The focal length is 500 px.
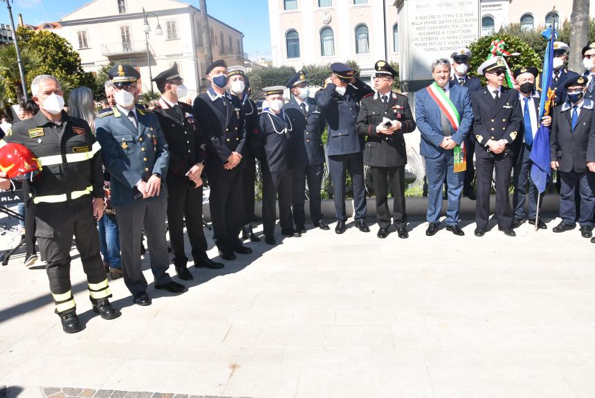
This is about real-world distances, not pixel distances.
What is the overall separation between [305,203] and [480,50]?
393 centimetres

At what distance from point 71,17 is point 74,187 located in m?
55.7

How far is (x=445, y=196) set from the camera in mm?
7035

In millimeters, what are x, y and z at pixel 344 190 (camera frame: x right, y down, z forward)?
(619, -110, 6598)

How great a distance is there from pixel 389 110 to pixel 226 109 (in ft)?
6.60

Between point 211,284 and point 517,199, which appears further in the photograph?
point 517,199

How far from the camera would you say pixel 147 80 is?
50.0m

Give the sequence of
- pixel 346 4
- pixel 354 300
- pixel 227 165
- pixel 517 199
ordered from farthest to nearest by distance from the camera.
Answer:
pixel 346 4
pixel 517 199
pixel 227 165
pixel 354 300

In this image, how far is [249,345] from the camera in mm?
3557

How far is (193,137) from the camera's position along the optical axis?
496 centimetres

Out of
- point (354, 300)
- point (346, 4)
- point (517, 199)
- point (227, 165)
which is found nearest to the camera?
point (354, 300)

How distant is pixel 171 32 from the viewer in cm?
4928

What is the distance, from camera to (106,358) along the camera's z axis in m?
3.49

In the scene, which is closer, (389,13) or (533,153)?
(533,153)

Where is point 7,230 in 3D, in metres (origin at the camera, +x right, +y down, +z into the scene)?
(-4.35, 0.47, 7.47)

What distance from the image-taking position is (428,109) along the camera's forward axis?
6.08 metres

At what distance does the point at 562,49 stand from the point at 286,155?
4521 mm

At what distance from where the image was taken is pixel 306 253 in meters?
5.69

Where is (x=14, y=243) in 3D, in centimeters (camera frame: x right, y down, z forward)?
(-398, 63, 702)

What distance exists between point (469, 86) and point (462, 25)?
3673 millimetres

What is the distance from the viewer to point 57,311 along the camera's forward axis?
4047 mm

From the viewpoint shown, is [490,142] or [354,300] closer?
[354,300]

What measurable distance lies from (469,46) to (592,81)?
2.80 m
